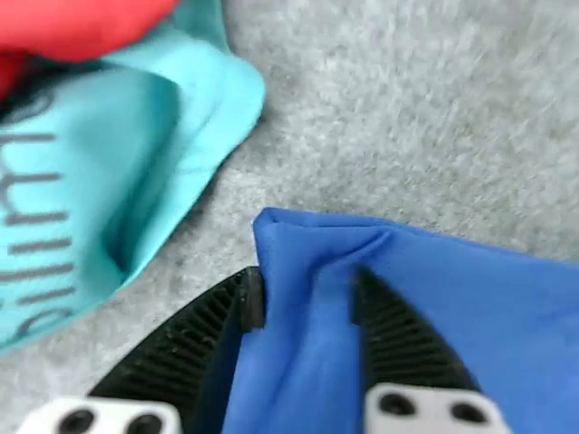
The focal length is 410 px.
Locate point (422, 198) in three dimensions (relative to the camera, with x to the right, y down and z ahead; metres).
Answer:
(0.049, -0.004, 0.140)

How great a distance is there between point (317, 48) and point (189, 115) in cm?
4.6

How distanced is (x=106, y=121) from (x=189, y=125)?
0.024m

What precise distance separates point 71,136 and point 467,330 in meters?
0.139

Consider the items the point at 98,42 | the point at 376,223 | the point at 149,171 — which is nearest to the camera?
the point at 98,42

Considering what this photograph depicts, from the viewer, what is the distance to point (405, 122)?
132 mm

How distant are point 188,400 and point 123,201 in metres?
0.052

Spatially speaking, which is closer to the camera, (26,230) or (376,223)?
(26,230)

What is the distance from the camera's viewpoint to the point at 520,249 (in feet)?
0.482

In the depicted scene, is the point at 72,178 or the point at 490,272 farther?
the point at 490,272

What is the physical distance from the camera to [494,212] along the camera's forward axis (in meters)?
0.143

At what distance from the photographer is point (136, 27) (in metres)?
0.084

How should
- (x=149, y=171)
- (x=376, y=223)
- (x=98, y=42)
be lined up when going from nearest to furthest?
(x=98, y=42) < (x=149, y=171) < (x=376, y=223)

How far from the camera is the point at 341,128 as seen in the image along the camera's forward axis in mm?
131

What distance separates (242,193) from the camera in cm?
13.5

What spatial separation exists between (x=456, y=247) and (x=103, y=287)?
0.363 feet

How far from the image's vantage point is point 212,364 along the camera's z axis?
8.9cm

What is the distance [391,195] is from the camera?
0.139 metres

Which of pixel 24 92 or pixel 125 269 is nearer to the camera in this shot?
pixel 24 92

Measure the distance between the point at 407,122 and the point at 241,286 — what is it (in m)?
0.074

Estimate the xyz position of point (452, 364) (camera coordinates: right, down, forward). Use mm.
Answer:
(35, 31, 84)

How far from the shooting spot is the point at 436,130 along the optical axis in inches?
5.27

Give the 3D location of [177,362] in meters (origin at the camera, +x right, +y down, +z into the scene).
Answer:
(-0.022, 0.033, 0.089)
